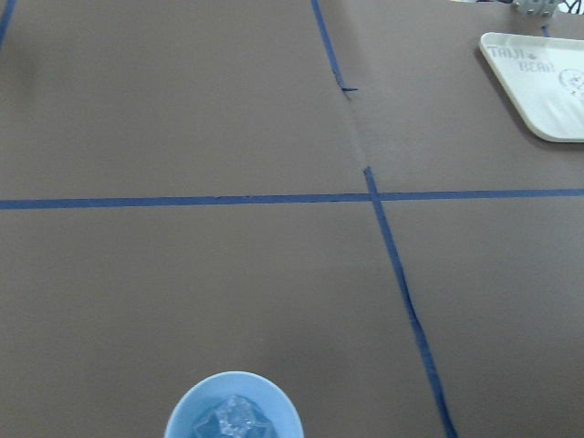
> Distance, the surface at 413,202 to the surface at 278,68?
9.6 inches or so.
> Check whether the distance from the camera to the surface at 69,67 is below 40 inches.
Yep
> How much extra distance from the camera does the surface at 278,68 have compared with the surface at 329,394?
Close to 8.1 inches.
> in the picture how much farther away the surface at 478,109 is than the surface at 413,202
It's 4.1 inches farther away.
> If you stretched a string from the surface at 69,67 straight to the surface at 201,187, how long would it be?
It comes to 8.9 inches.
